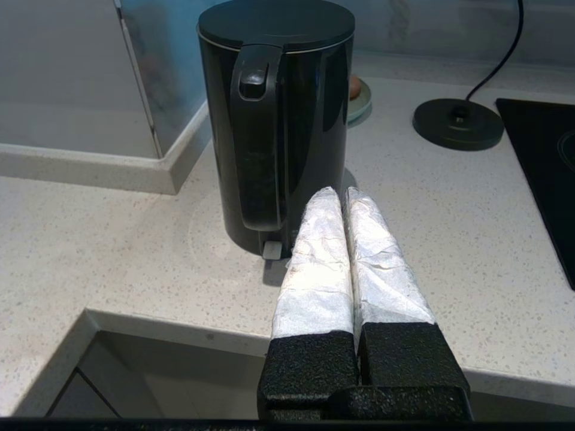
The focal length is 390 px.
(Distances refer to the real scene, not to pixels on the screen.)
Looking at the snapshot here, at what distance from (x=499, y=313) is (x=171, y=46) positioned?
0.475 metres

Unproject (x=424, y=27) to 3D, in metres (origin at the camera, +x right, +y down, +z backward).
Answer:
(0.251, -0.342, -0.694)

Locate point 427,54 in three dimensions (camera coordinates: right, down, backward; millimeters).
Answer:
(267, -304, -723)

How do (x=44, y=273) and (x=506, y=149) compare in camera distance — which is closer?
(x=44, y=273)

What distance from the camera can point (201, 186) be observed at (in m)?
0.523

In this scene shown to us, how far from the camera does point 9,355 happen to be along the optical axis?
0.350m

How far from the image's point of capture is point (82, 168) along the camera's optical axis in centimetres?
51.1

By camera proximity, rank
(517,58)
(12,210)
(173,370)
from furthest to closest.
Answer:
(517,58), (12,210), (173,370)

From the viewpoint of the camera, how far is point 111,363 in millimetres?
449

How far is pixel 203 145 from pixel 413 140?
317 mm

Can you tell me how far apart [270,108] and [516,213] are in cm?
37.1

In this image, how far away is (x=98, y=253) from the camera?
44.0 centimetres

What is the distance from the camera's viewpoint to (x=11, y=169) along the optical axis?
1.762 ft

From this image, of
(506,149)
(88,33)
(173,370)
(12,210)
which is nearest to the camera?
(88,33)

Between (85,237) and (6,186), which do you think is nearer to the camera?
(85,237)

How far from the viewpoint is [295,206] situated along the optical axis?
0.371m

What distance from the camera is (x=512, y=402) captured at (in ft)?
1.132

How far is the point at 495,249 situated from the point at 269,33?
335 millimetres

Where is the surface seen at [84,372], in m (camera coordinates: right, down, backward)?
(-0.217, 0.169, -0.421)

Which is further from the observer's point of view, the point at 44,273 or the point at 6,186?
the point at 6,186

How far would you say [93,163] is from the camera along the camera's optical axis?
504 mm

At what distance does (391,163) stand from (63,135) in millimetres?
431

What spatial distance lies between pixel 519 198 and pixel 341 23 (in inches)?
13.36
